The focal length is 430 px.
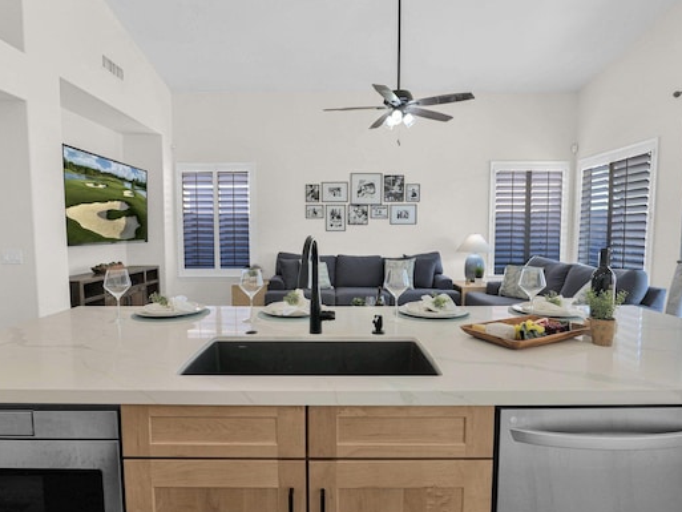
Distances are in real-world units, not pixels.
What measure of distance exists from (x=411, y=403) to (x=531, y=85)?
222 inches

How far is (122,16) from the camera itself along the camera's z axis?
154 inches

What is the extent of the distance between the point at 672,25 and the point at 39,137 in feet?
17.3

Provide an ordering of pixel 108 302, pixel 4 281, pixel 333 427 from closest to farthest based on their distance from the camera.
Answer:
pixel 333 427, pixel 4 281, pixel 108 302

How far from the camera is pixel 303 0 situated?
12.1ft

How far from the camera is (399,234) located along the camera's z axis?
5818 mm

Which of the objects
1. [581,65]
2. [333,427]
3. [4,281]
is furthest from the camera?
[581,65]

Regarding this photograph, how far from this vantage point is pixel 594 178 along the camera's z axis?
209 inches

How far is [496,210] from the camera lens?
583cm

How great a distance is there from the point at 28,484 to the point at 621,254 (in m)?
5.29

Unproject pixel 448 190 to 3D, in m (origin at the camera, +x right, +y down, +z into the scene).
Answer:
(1.42, -0.86, 5.79)

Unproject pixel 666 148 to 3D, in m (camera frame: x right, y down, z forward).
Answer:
(2.95, -0.98, 4.03)

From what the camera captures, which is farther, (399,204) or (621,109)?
(399,204)

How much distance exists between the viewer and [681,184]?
3.86 meters

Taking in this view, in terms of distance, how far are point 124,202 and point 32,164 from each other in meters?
1.72

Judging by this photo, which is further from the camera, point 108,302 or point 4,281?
point 108,302

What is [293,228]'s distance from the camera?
576 centimetres

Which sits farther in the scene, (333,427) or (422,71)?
(422,71)

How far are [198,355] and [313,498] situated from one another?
500mm

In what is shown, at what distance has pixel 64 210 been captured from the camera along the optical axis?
3.33 metres

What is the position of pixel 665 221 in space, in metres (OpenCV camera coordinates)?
(2.96, -0.31, 4.06)

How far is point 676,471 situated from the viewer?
986 millimetres

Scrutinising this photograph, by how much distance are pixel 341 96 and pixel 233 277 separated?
280cm
